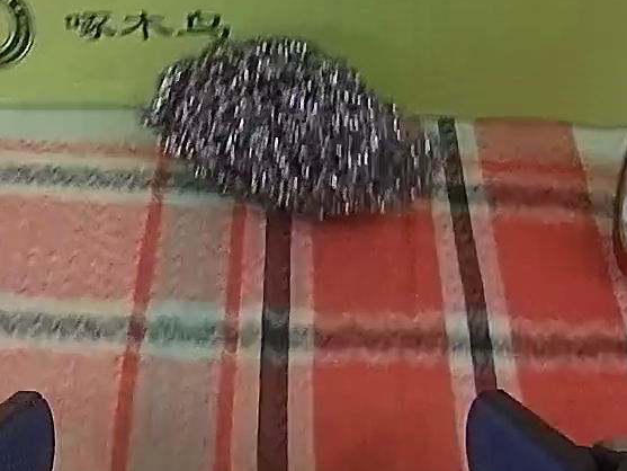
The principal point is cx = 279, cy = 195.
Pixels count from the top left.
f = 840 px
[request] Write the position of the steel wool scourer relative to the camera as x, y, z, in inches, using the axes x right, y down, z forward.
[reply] (0.3, -0.6, 8.0)
